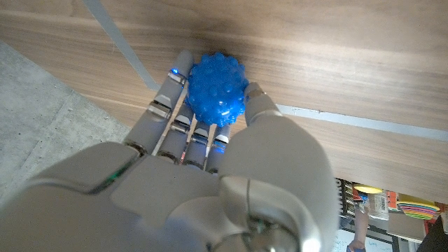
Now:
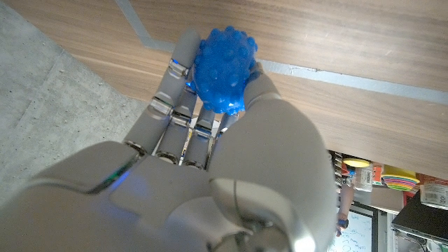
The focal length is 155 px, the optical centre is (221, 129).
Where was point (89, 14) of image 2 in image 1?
[98, 64]
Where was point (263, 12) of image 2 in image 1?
[263, 65]
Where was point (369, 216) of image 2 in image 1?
[388, 242]
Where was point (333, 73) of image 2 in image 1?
[337, 114]
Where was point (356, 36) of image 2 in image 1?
[357, 86]
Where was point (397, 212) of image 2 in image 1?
[420, 241]
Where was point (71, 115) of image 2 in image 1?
[76, 150]
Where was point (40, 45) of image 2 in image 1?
[51, 88]
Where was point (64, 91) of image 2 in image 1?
[71, 128]
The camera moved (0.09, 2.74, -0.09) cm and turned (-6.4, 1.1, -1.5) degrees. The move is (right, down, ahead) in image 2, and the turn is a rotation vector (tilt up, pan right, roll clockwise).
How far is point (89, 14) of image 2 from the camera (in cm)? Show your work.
In image 1: (98, 64)
Lens distortion: small, but non-square pixels can throw off triangulation
Depth by eye ≈ 20.2 cm
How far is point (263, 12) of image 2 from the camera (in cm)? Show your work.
In image 1: (263, 65)
Lens distortion: small, but non-square pixels can throw off triangulation
Depth by eye ≈ 13.8 cm
